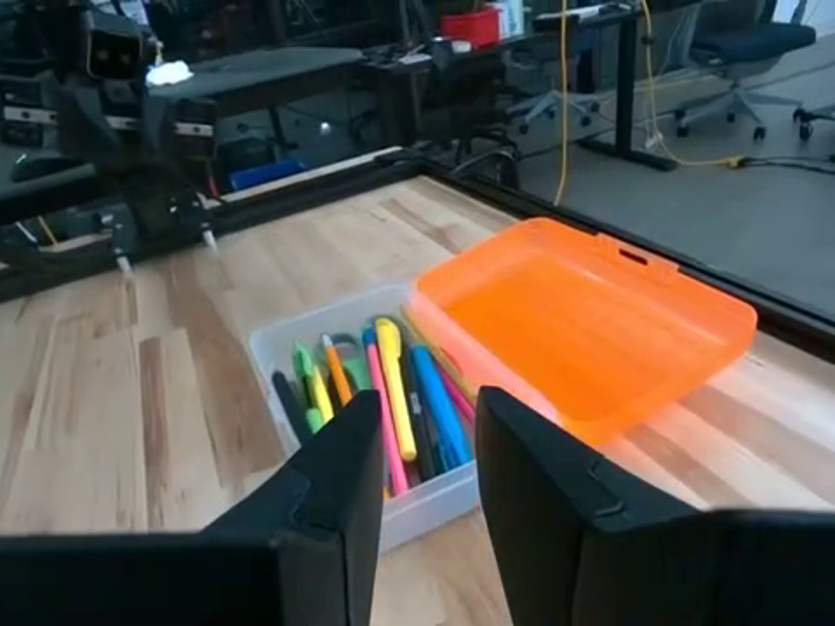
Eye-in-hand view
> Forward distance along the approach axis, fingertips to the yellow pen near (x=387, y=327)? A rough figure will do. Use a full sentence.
Along where the gripper points, the separation between its tips and the yellow pen near (x=387, y=327) is 11in.
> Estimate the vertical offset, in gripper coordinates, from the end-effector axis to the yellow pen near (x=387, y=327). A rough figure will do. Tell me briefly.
Move 4in down.
